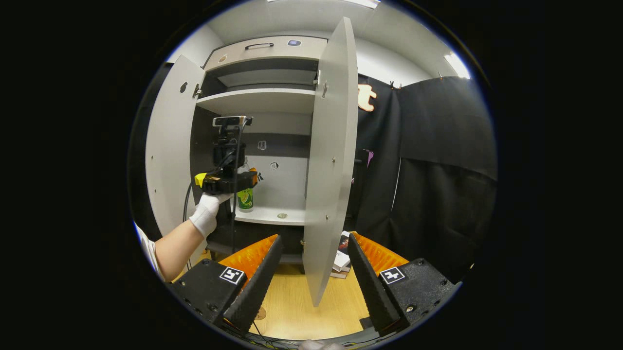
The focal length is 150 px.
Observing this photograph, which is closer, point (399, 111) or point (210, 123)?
point (210, 123)

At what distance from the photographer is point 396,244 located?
1.032 m

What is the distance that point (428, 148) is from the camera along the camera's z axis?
29.14 inches

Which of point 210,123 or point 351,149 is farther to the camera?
point 210,123

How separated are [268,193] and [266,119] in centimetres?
38.8

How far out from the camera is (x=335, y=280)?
50.0cm

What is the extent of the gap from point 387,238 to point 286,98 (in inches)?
55.99

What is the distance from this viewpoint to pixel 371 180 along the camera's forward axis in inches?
43.12

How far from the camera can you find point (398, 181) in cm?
110.3

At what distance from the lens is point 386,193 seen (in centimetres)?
114.1

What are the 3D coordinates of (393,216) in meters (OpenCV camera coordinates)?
(0.731, 0.302, 1.134)

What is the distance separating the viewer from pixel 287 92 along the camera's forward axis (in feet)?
1.074

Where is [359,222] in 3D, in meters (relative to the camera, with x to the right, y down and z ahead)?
(0.404, 0.349, 1.174)

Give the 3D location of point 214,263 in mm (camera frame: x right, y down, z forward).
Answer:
(-69, 62, 70)

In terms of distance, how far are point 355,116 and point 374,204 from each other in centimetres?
111.8

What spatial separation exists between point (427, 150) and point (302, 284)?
117.9cm

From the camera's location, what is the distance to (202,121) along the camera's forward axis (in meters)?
0.409

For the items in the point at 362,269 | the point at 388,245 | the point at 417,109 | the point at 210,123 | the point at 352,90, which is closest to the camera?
the point at 362,269

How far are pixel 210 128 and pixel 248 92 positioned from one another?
340 millimetres

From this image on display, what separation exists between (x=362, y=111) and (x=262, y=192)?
38.52 inches

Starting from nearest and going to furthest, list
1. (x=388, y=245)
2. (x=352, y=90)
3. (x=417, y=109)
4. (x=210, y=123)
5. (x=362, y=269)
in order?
(x=362, y=269), (x=352, y=90), (x=210, y=123), (x=417, y=109), (x=388, y=245)

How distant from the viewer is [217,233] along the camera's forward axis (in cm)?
55.6

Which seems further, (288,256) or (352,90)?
(288,256)
